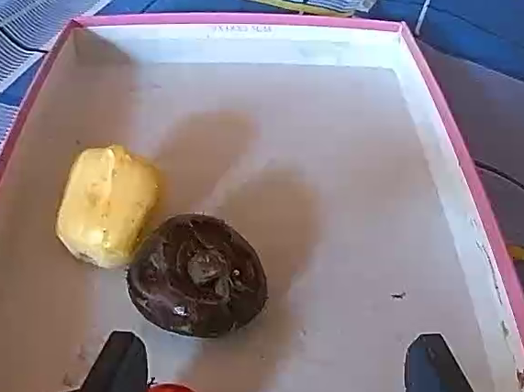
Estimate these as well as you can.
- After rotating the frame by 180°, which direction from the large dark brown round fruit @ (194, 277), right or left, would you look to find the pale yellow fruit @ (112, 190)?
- Right
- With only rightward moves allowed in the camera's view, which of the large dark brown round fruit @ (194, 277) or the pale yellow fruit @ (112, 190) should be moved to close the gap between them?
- The pale yellow fruit
